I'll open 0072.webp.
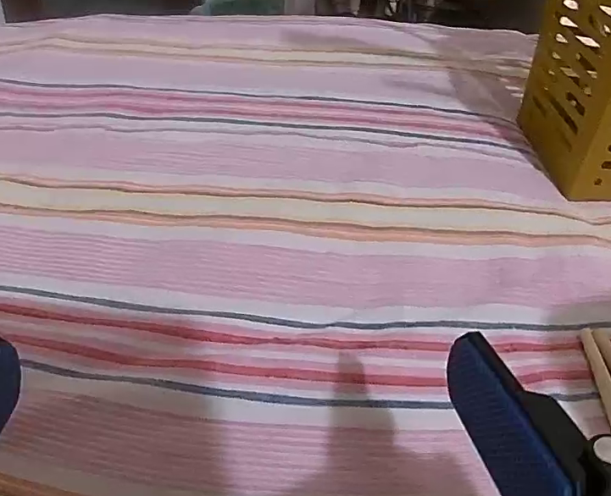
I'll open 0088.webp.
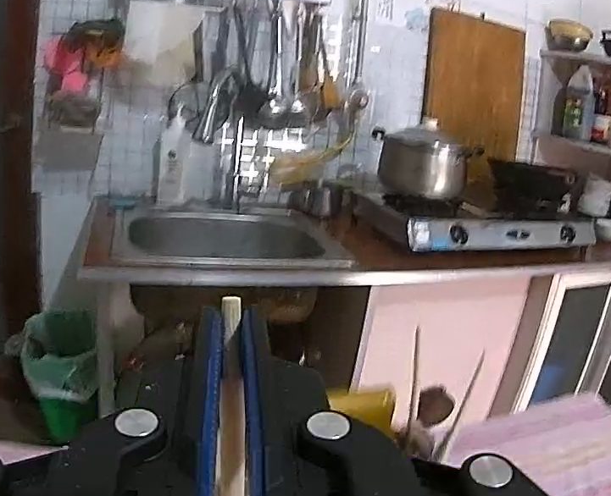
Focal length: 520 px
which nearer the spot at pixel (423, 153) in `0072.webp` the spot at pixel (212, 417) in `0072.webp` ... the spot at pixel (212, 417) in `0072.webp`
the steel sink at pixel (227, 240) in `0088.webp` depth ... 120.4 centimetres
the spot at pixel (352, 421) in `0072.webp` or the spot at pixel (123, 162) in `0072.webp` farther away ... the spot at pixel (123, 162) in `0072.webp`
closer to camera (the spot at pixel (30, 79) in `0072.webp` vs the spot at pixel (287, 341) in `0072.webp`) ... the spot at pixel (287, 341) in `0072.webp`
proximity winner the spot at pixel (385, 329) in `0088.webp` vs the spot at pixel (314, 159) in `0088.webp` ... the spot at pixel (385, 329) in `0088.webp`
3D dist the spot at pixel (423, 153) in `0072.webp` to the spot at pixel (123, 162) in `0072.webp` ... 14.3 centimetres
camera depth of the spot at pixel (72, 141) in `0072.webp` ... 23.5 centimetres
